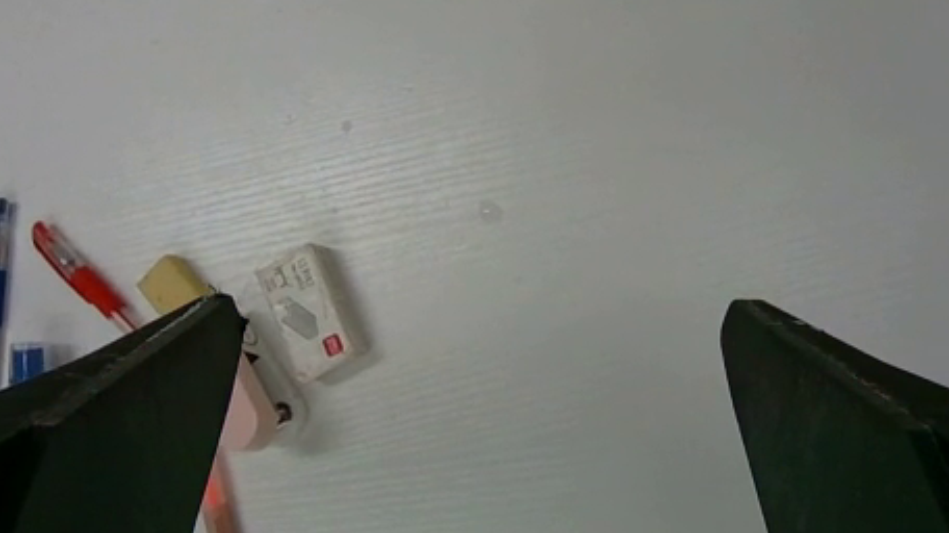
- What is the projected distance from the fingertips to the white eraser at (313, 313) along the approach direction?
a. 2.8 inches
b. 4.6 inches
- b. 4.6 inches
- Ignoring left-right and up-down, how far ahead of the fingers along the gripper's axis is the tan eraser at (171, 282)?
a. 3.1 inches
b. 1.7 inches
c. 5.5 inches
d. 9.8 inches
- c. 5.5 inches
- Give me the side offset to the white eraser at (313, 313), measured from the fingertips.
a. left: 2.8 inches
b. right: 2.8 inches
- a. left: 2.8 inches
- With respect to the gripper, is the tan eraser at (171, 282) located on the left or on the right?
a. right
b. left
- b. left
